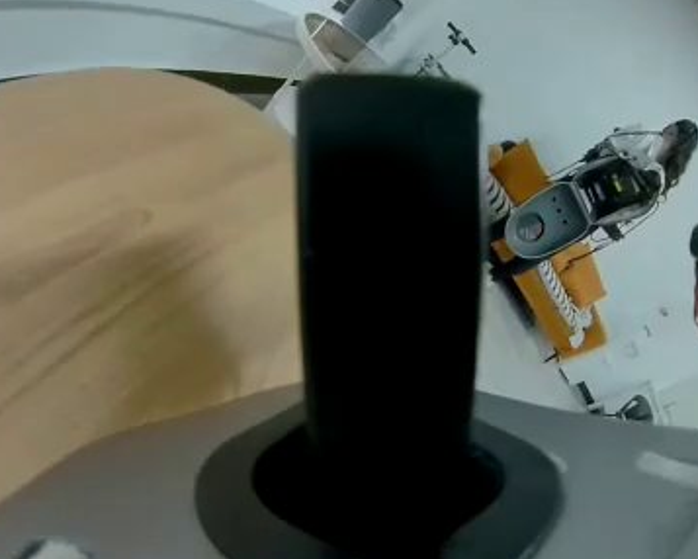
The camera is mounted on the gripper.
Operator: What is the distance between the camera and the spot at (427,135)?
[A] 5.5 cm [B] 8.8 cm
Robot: A
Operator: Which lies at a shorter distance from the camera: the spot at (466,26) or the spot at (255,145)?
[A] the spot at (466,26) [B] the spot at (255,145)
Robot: B
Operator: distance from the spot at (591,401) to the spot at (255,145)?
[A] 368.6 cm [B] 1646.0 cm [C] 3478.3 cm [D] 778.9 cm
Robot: A
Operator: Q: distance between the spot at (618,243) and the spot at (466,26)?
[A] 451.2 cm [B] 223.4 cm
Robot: B
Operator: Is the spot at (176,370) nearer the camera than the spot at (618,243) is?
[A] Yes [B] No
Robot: A
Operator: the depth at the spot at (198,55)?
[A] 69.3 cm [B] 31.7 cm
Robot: A
